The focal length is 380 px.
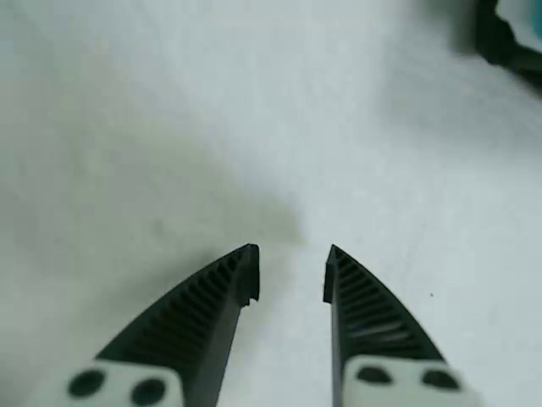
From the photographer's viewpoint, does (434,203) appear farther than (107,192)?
Yes

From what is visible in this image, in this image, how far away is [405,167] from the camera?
14.7 centimetres

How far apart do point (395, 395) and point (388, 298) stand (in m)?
0.03

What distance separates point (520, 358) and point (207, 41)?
0.577 ft

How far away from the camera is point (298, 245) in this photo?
0.458 ft

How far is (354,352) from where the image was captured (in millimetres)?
84

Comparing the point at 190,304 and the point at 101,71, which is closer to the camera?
the point at 190,304

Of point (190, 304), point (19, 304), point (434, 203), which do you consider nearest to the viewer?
point (190, 304)

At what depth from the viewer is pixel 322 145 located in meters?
0.14

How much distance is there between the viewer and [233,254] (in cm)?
12.0

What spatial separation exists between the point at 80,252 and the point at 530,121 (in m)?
0.18

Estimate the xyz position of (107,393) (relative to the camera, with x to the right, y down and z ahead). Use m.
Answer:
(-0.031, 0.035, 0.070)

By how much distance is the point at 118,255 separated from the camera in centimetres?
12.7

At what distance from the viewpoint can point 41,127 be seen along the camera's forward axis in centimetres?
12.2

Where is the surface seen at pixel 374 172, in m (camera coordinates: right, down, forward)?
(0.036, -0.012, 0.145)

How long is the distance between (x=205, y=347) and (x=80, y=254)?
0.208 ft

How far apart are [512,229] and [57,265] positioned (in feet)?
0.56

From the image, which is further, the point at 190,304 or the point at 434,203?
the point at 434,203

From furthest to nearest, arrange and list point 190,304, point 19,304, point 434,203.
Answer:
point 434,203, point 19,304, point 190,304

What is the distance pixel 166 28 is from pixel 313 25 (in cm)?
5.2

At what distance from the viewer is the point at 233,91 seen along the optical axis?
13.4 cm

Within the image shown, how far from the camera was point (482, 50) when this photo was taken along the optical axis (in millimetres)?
141

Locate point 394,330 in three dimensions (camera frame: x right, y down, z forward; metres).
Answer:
(0.027, 0.030, 0.089)
